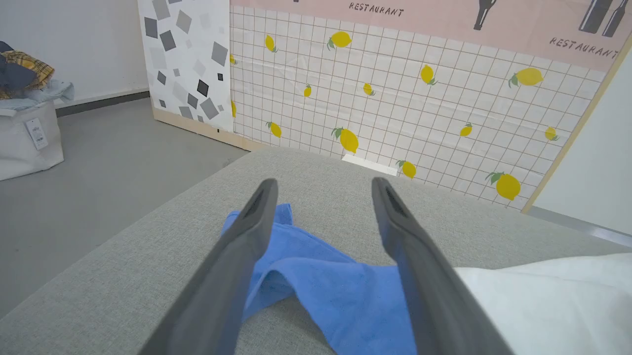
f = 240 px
Estimate how far pixel (82, 176) lies from pixel (67, 104) in the physical scene. 704 mm
Locate the lemon-patterned tiled panel and estimate the distance from the camera (millimeters). (394, 98), 867 mm
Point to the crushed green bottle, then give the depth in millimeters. not in frame
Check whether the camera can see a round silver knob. no
Along the viewing direction, how far away is pixel (106, 112)? 1451 mm
